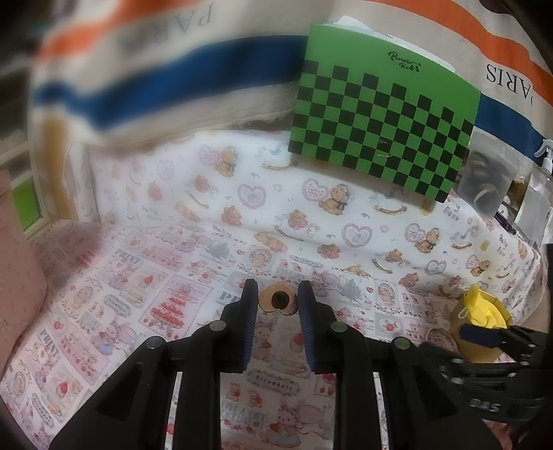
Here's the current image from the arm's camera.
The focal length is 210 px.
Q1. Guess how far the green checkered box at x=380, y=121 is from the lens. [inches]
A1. I'd estimate 6.0 in.

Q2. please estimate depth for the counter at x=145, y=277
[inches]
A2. 8.3 in.

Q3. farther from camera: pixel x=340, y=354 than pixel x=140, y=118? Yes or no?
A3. no

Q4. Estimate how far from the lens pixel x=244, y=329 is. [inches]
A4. About 3.0 in.

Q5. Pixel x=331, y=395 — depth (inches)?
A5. The depth is 5.4 in.

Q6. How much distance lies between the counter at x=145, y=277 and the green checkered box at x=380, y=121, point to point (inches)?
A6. Around 11.5 in, point to point.

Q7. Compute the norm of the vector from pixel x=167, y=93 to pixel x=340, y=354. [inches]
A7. It's about 11.0 in.

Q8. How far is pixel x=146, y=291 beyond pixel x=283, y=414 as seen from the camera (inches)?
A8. About 3.0 in further away.

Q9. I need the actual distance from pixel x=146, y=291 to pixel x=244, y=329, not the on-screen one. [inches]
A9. 7.0 in or so.

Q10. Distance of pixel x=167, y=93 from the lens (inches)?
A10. Estimated at 7.3 in.

